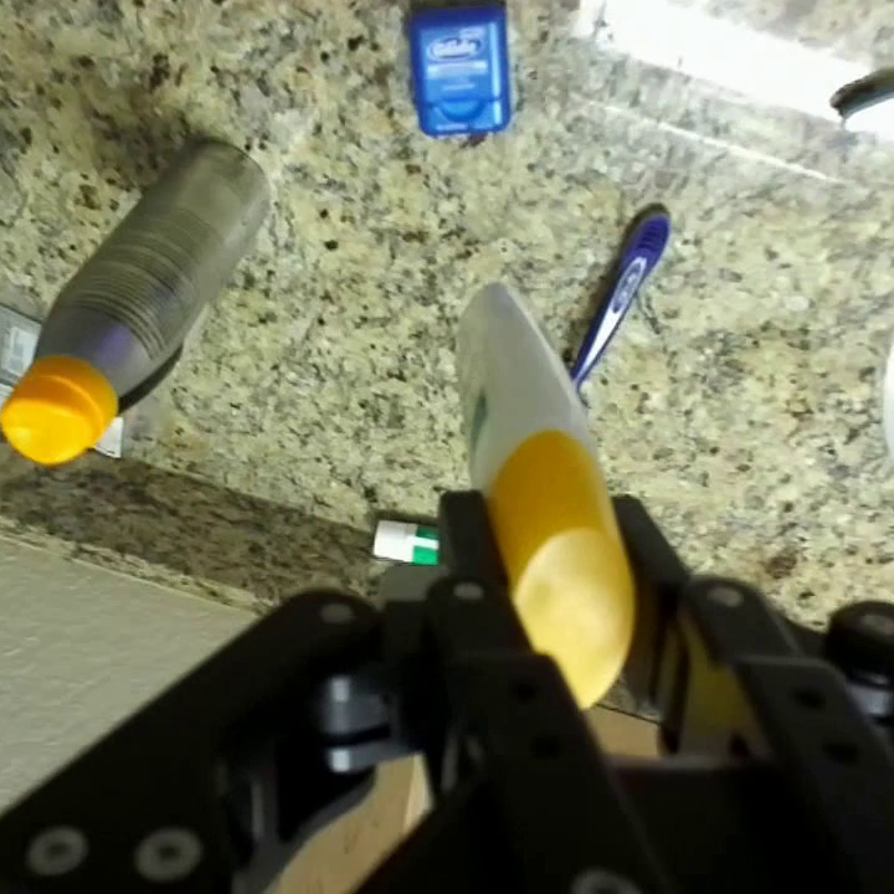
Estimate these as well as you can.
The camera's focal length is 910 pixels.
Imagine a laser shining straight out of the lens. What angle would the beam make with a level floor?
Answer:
48°
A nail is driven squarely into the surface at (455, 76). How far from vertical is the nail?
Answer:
6°
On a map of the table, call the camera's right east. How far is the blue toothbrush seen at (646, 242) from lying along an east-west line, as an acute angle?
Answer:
74°
